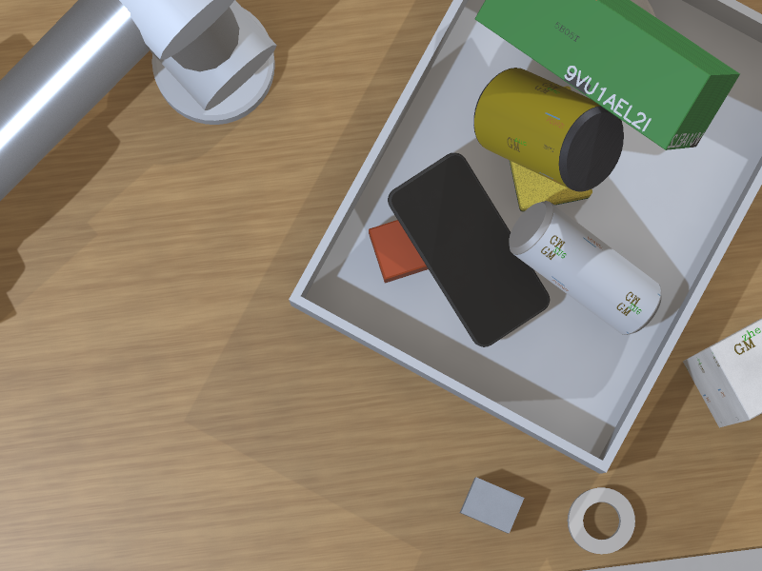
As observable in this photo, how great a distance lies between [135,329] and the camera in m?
2.590

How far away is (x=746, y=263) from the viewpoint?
259.5cm

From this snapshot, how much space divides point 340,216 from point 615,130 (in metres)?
0.240

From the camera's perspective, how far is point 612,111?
2.454 meters

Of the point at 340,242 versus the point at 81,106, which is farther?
the point at 340,242

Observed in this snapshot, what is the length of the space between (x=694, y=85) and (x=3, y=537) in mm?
701

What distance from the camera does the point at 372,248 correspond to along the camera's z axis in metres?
2.593

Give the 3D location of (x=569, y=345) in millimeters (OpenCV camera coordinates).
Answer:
(161, 52, 2587)

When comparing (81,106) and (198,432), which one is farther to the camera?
(198,432)

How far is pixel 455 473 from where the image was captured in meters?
2.581

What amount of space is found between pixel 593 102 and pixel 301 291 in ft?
0.949

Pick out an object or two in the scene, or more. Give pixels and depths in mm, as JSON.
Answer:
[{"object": "box", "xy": [620, 62], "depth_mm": 2448}]

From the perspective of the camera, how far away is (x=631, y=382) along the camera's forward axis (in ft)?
8.479

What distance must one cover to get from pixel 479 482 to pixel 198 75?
0.418m

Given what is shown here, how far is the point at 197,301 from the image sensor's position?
8.504 feet

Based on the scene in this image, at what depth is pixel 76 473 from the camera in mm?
2581

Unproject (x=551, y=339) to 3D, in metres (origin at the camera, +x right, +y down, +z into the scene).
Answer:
(0.145, 0.046, 2.587)
